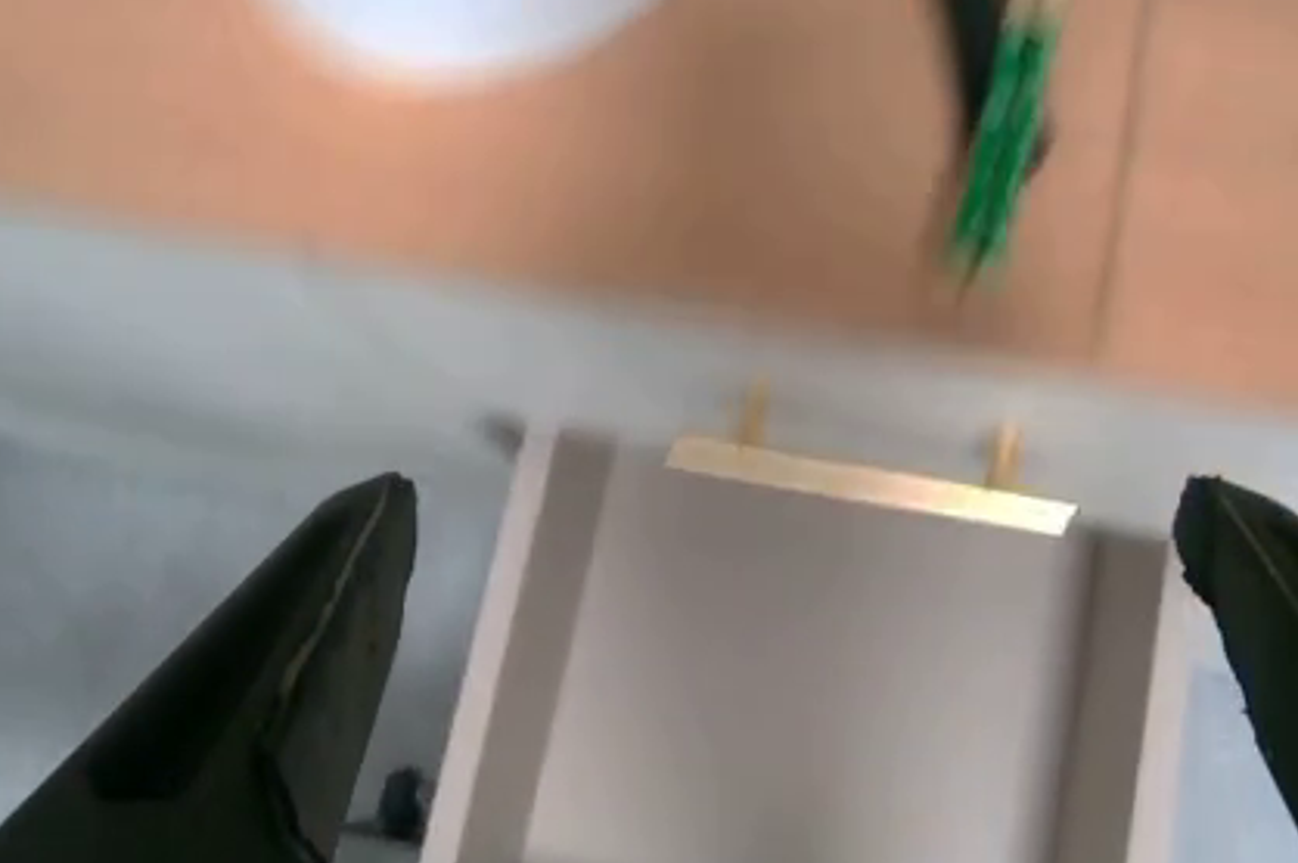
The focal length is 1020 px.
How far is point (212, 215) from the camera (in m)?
0.282
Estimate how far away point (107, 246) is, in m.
0.296
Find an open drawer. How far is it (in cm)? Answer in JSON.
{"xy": [796, 777], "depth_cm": 63.2}
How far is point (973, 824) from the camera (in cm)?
62.0
